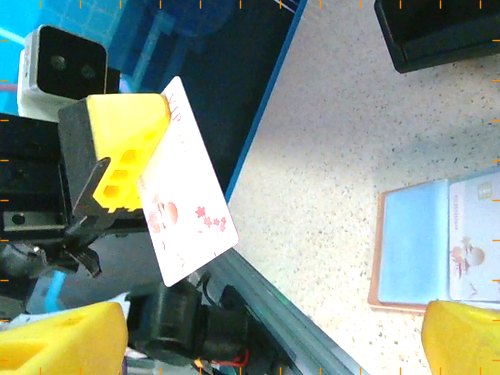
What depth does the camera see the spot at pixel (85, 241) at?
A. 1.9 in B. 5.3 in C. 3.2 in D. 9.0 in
D
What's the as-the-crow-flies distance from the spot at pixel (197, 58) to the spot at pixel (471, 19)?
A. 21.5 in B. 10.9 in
A
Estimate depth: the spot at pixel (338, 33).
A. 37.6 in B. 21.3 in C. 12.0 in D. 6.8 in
B
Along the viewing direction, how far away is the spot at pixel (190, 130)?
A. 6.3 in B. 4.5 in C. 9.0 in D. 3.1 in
A
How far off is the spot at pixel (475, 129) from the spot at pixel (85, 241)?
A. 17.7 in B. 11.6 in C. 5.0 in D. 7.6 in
B
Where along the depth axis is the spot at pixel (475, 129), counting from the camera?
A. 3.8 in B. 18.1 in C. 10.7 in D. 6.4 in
C
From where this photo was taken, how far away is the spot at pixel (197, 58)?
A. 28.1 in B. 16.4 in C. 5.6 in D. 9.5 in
A
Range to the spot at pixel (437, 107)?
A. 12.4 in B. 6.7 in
A
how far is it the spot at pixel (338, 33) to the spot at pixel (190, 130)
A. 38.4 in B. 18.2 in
B
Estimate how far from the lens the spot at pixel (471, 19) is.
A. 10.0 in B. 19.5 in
A
